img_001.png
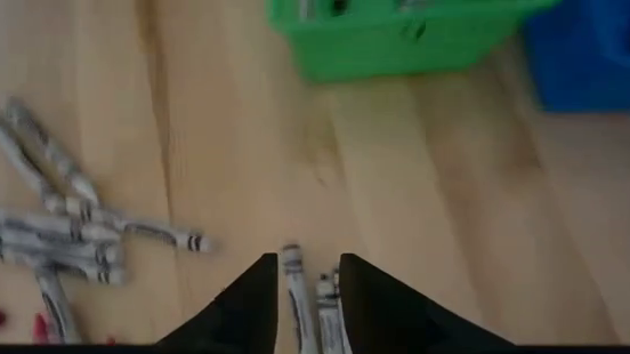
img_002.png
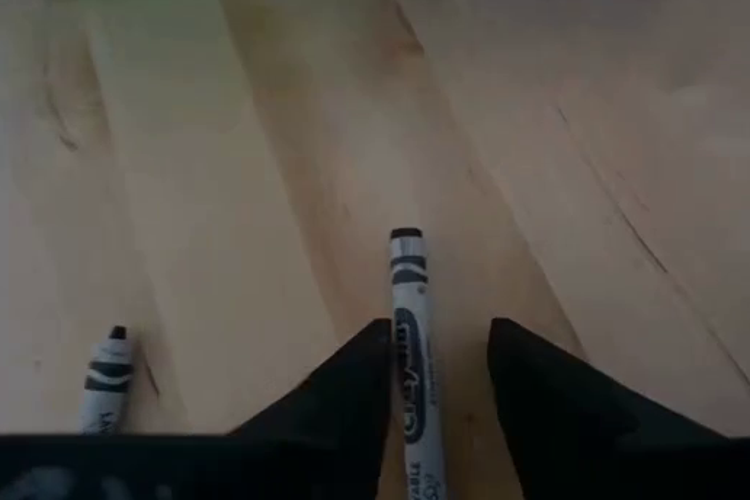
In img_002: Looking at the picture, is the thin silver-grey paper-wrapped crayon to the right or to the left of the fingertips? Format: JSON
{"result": "left"}
